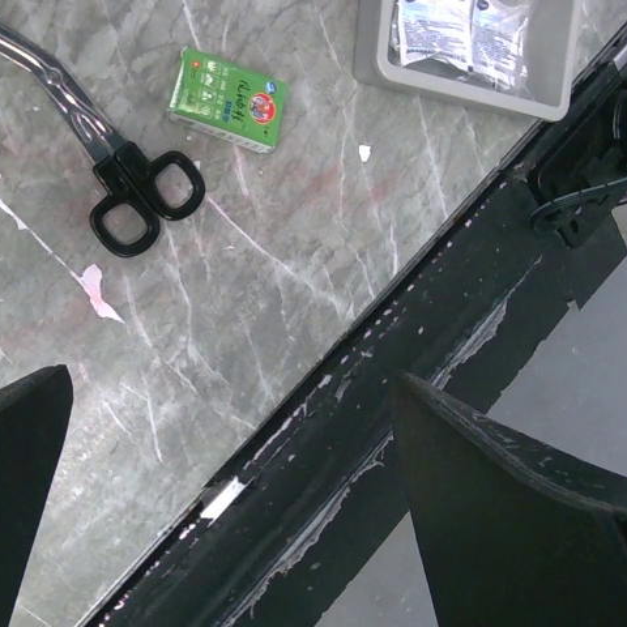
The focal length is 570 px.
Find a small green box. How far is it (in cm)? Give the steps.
Location: (226, 98)
Edges: (176, 82), (280, 121)
Size in pixels = √((280 - 176)² + (121 - 82)²) = 111 px
Physical size ≈ 5.7 cm
Depth = focal length · physical size / size in pixels = 570 · 5.7 / 111 = 29.3 cm
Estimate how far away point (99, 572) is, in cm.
30.8
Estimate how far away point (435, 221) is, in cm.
36.3
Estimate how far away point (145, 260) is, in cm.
29.5
